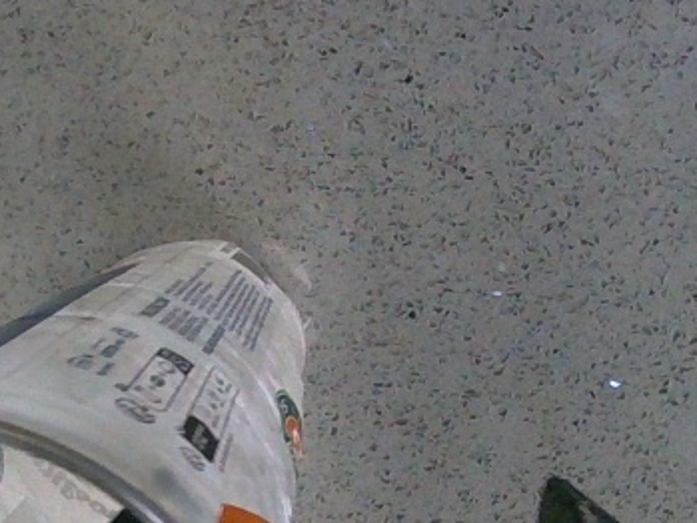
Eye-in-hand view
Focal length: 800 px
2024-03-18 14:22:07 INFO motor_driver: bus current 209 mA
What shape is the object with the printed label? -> Roughly cylindrical
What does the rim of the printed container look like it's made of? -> Metal, by the look of it
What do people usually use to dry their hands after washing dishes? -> A dish towel
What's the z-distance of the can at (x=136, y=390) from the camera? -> 10.4 centimetres
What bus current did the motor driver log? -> The motor driver logged a bus current of 209 mA.
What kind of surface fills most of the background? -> A grey speckled surface, like terrazzo
